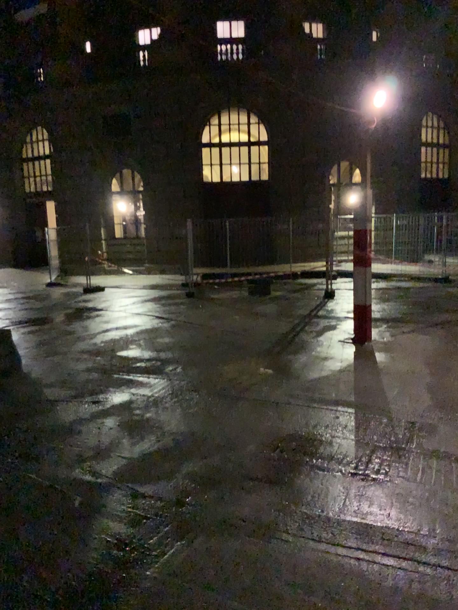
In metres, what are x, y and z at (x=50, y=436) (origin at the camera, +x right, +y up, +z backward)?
(-1.31, -1.01, -3.74)

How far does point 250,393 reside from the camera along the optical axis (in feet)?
15.3

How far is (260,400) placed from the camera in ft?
14.7

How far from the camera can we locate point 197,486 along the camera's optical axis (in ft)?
9.70

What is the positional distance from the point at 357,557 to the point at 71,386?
134 inches

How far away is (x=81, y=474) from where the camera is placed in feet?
10.2

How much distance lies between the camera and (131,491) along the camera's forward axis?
9.51ft

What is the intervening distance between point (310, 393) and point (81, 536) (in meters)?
2.62

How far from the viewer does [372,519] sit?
2.57 m

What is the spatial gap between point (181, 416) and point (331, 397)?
52.8 inches

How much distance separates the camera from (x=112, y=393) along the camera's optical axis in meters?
4.71

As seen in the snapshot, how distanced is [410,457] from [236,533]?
4.55ft

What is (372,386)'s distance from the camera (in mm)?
4773

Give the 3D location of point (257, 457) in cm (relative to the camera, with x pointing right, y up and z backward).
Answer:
(19, -104, -333)

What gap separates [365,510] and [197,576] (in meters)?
0.99

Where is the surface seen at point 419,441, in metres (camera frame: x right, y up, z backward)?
(1.33, -0.99, -3.53)

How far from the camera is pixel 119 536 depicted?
2453mm
